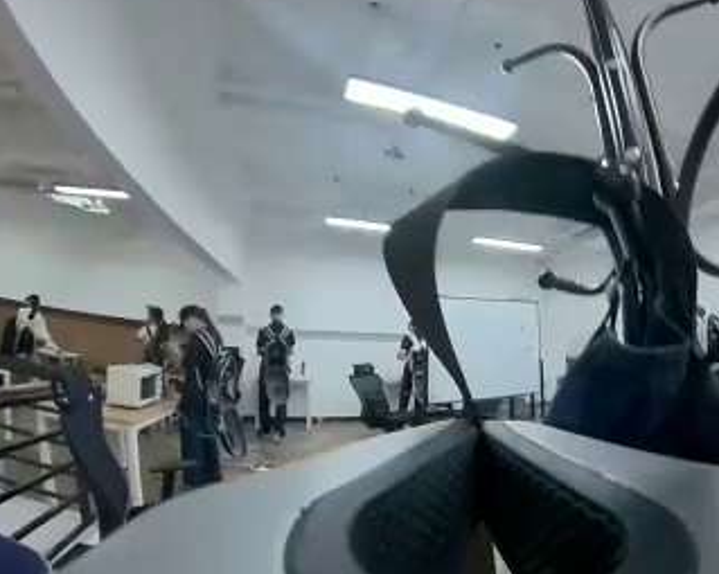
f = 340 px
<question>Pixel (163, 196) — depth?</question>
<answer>About 250.7 cm.</answer>
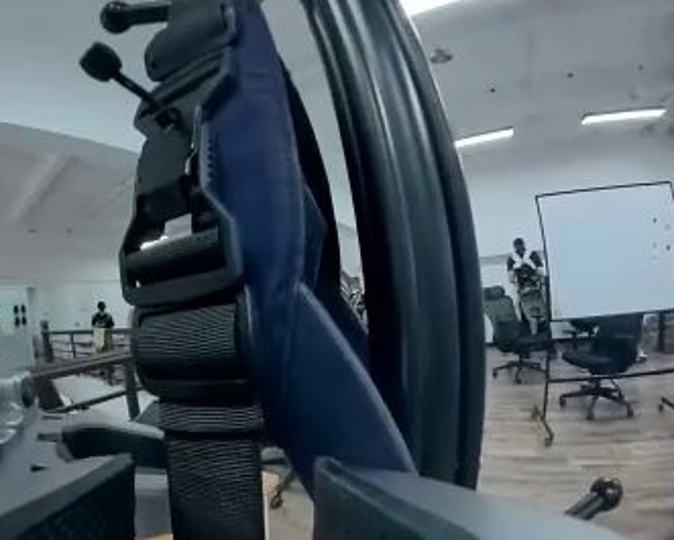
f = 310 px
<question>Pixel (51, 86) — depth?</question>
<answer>About 106.9 cm.</answer>
